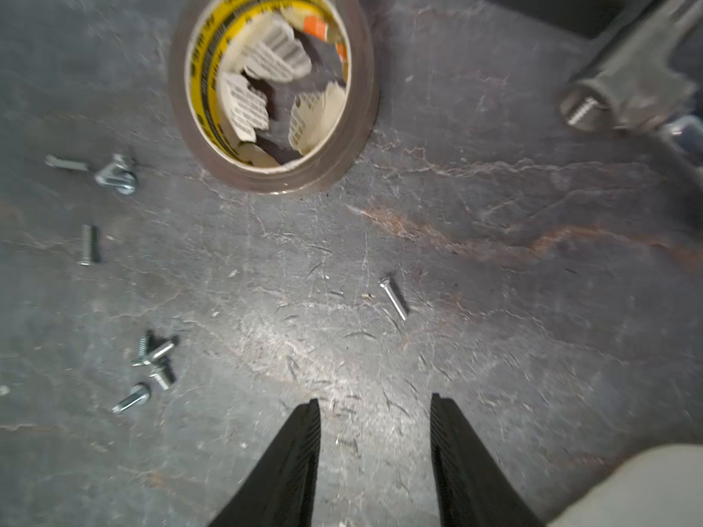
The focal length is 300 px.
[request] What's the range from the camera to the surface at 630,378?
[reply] 5.4 inches
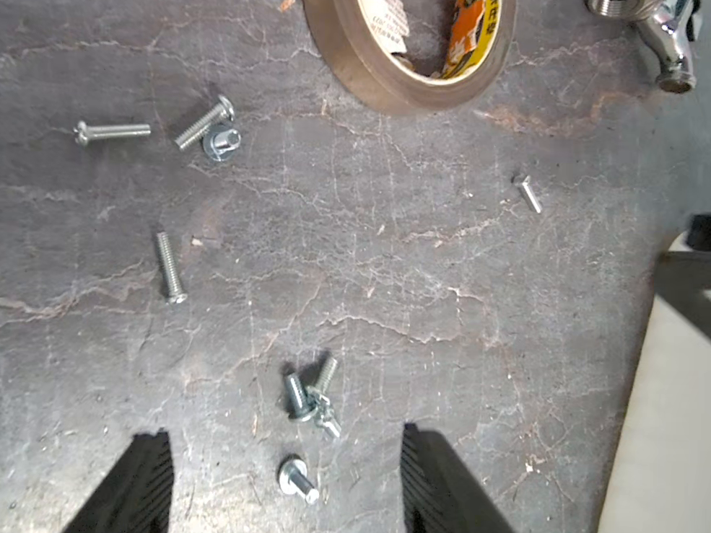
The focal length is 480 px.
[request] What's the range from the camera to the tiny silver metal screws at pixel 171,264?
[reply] 5.9 inches
